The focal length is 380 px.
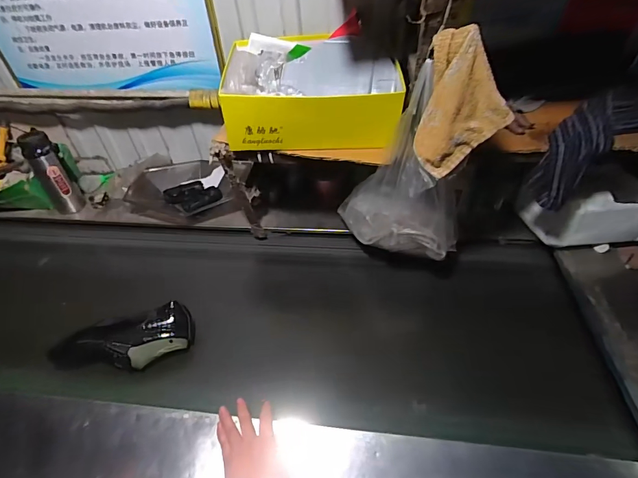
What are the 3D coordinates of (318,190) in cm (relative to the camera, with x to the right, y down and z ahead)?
(-0.3, -13.4, 103.1)

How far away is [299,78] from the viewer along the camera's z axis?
762mm

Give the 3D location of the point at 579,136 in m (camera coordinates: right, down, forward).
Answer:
(0.471, -0.187, 0.715)

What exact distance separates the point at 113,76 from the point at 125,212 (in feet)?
1.187

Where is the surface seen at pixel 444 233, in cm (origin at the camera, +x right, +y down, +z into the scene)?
(26.1, -1.2, 81.1)

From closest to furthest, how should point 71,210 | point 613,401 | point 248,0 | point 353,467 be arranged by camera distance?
point 353,467
point 613,401
point 248,0
point 71,210

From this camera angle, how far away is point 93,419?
625 millimetres

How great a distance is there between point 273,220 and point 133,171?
42.0 cm

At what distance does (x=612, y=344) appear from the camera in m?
0.730

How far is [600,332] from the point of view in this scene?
74.1 cm

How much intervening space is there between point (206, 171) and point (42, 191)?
0.447 meters

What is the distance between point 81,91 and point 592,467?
4.401 ft

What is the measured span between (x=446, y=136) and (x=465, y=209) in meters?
0.410

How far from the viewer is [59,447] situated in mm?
600

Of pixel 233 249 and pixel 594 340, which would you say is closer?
pixel 594 340

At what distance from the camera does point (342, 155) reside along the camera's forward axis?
0.747m

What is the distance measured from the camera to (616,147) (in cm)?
71.3

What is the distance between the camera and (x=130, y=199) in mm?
1024

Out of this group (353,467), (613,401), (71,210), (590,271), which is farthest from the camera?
(71,210)

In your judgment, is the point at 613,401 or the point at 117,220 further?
the point at 117,220

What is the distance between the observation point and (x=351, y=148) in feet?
2.431

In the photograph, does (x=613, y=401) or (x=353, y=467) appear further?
(x=613, y=401)

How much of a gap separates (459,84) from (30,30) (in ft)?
3.310
